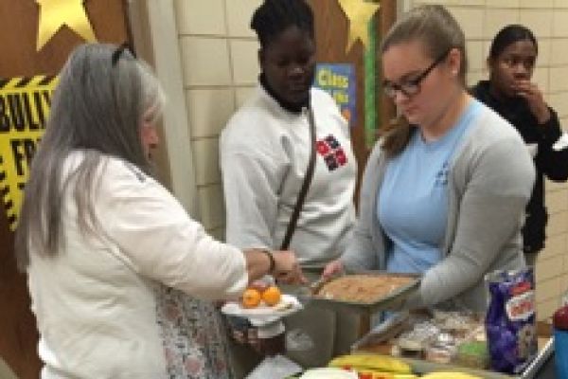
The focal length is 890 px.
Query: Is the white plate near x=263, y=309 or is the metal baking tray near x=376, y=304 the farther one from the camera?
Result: The white plate
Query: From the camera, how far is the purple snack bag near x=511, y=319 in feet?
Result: 6.5 feet
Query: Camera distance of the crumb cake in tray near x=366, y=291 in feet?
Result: 7.4 feet
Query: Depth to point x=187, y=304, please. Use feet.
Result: 7.6 feet
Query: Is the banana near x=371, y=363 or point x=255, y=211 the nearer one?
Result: The banana near x=371, y=363
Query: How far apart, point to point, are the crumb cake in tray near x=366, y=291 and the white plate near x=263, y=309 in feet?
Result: 1.3 feet
